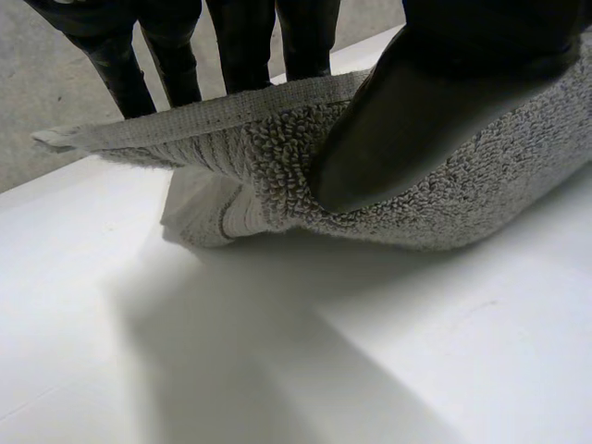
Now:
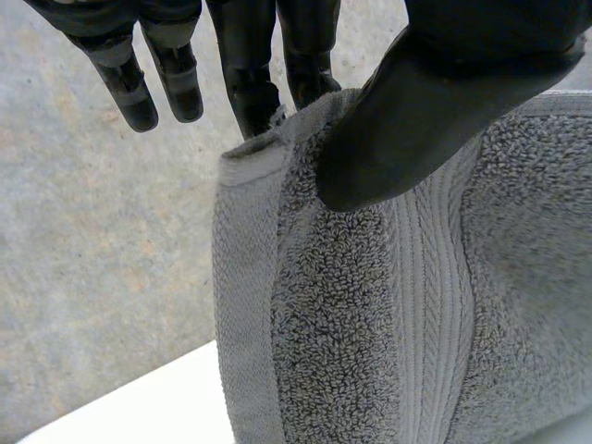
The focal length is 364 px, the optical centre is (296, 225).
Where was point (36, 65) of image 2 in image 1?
out of view
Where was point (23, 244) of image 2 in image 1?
out of view
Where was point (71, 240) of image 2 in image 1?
out of view
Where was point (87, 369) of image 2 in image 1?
out of view
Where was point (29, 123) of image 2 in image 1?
out of view
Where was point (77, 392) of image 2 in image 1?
out of view
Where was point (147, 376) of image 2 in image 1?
[7, 192]
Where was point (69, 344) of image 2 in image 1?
out of view
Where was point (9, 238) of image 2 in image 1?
out of view
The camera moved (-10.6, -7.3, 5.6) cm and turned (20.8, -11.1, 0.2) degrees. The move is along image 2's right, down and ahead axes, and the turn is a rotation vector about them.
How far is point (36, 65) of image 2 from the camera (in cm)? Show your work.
Same point in image 1: out of view, so can't triangulate
Estimated depth ~ 52.7 cm
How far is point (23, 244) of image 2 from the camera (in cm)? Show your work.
Same point in image 1: out of view, so can't triangulate
Estimated depth ~ 52.8 cm
